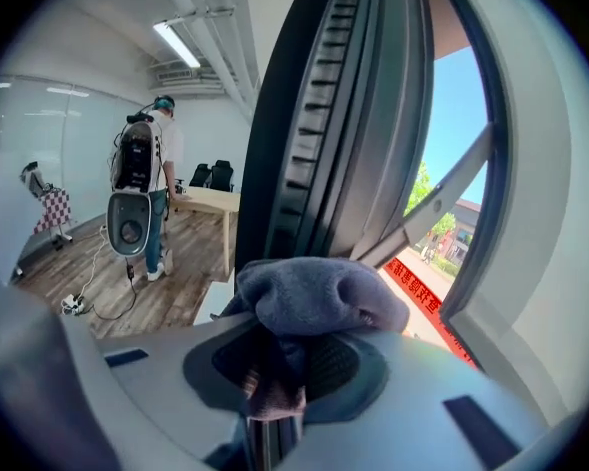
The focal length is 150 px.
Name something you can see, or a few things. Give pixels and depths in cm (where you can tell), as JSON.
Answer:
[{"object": "cloth", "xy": [316, 295], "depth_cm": 7.1}, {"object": "ribbed frame channel", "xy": [319, 129]}]

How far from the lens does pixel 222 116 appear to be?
269.0 cm

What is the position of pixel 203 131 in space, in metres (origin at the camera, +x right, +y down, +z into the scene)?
(-2.099, -2.422, 2.783)

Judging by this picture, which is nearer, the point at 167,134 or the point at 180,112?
the point at 167,134

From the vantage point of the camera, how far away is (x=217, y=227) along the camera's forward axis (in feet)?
8.546

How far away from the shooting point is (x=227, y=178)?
3.238 m

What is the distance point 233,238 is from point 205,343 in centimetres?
232.6

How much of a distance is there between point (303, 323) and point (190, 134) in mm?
4387

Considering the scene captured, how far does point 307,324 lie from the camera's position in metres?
0.072

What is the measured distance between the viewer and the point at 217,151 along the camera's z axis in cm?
304.1

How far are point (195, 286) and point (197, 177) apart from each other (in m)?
2.869

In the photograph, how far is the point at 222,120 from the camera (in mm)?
2730

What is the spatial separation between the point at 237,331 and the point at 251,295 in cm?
2.5

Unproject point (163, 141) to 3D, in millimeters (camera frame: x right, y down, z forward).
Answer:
(-892, -646, 737)

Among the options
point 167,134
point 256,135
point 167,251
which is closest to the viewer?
point 256,135

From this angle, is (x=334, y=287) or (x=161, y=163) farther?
(x=161, y=163)

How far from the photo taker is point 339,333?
0.234 feet

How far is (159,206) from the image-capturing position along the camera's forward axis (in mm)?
973
